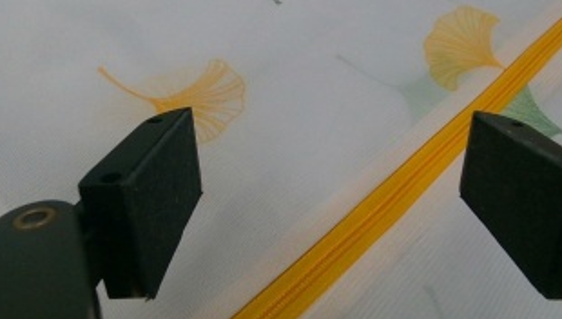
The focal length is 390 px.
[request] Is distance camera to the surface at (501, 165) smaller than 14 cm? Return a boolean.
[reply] true
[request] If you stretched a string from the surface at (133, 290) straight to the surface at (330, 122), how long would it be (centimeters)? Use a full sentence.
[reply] The 3D distance between the surface at (133, 290) and the surface at (330, 122) comes to 9.8 cm.
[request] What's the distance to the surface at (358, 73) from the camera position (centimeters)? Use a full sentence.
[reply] The distance from the camera to the surface at (358, 73) is 16.6 cm.
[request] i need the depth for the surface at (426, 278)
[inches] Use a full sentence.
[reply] The distance from the camera to the surface at (426, 278) is 4.9 in.
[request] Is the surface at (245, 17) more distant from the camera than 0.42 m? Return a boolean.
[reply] false
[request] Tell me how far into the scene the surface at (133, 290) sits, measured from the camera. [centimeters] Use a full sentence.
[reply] The estimated depth of the surface at (133, 290) from the camera is 7.8 cm.
